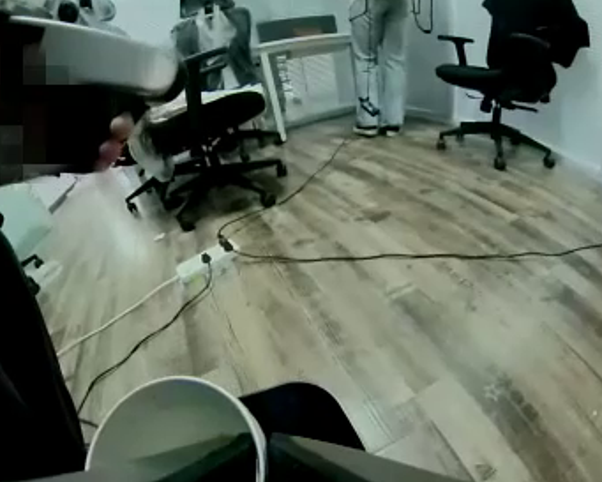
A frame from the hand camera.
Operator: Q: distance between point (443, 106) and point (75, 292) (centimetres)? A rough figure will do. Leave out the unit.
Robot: 274
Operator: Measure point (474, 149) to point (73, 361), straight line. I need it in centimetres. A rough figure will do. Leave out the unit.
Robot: 215
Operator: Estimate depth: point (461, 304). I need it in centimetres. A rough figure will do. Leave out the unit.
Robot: 59
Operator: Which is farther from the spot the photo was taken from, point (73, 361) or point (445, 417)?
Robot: point (73, 361)
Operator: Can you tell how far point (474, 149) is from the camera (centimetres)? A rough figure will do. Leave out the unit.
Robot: 151
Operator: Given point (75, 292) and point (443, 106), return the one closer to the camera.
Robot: point (75, 292)
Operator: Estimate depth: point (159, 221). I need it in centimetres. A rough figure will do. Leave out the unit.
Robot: 129
